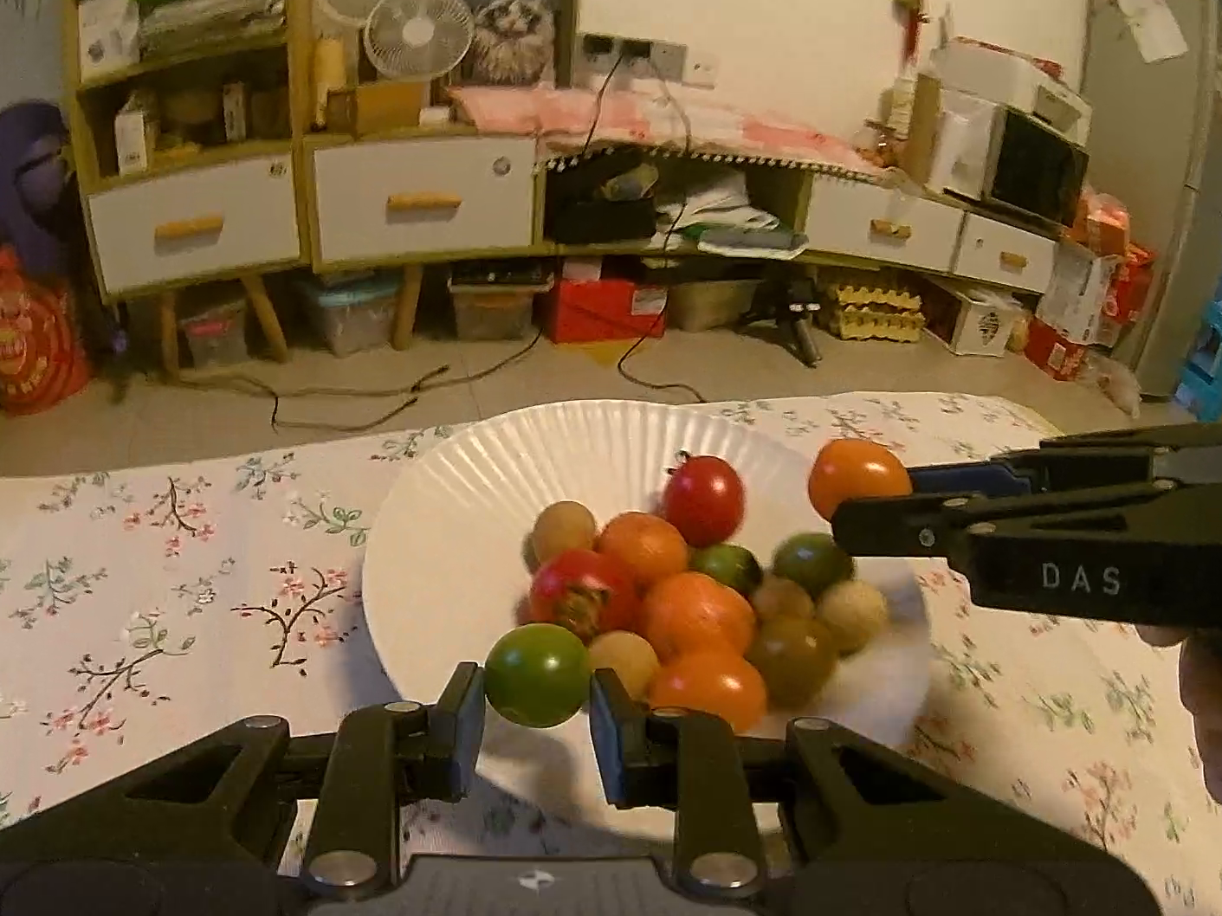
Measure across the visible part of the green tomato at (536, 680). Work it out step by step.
Actual span ≈ 2.5 cm
Opposite edges: (531, 727), (544, 624)
Span in the image = sqrt((544 - 531)^2 + (727 - 624)^2) = 104 px
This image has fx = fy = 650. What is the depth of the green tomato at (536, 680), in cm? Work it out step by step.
Distance from the camera = focal length * actual span / span in the image = 650 * 2.5 / 104 = 15.6 cm
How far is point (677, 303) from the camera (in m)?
1.215
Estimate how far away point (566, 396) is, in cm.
104.4
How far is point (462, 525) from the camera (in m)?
0.254
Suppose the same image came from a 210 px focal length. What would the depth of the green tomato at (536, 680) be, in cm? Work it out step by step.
Distance from the camera = focal length * actual span / span in the image = 210 * 2.5 / 104 = 5.0 cm
